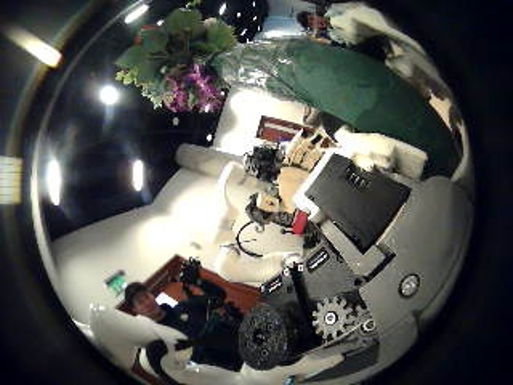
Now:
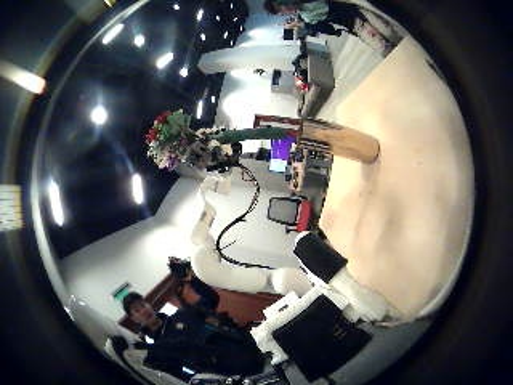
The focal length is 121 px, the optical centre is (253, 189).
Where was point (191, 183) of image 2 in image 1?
[192, 175]
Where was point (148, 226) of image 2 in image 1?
[144, 214]
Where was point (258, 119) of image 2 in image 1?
[265, 121]
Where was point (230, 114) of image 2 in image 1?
[237, 113]
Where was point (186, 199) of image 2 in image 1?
[185, 190]
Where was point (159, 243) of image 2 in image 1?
[155, 231]
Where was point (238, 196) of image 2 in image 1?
[237, 193]
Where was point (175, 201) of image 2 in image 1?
[173, 191]
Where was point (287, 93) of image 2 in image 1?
[296, 99]
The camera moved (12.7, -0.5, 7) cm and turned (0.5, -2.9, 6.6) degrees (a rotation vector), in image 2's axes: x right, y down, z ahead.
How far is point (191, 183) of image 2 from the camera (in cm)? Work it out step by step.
In image 1: (192, 175)
Lens distortion: small
Corrected for the turn = (192, 175) rotated by (-0.5, 2.9, -6.6) degrees = (198, 183)
Disparity in x = 198 - 191 = 7 px, too small to triangulate
Depth ≈ 274.7 cm
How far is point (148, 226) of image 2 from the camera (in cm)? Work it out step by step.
In image 1: (144, 214)
Lens distortion: too large to triangulate
Depth ≈ 185.9 cm
